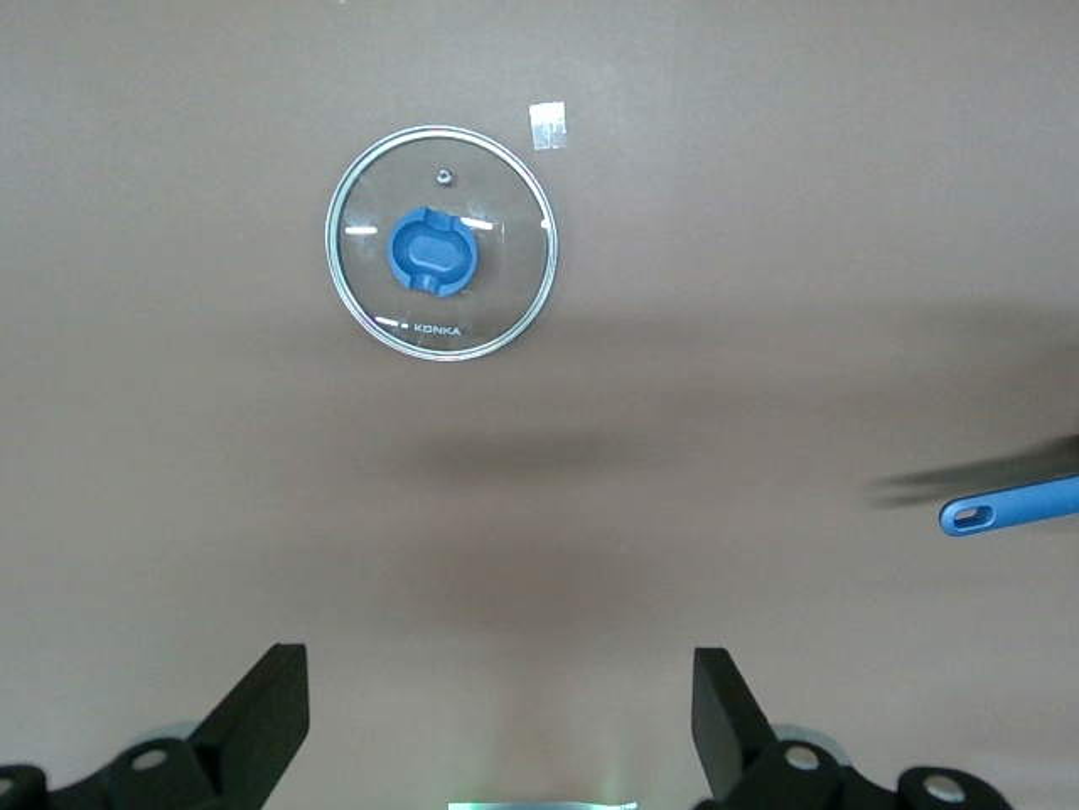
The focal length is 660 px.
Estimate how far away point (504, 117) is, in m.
0.461
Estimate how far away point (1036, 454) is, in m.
0.555
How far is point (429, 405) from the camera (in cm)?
52.7
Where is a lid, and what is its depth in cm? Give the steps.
Pixel: (440, 242)
Endpoints: (358, 159), (525, 326)
Span in the image = sqrt((525 - 358)**2 + (326 - 159)**2) = 236 px
Real span ~ 17.0 cm
Depth = focal length * real span / span in the image = 660 * 17.0 / 236 = 47.5 cm
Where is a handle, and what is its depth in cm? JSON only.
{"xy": [1010, 508], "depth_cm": 47.6}
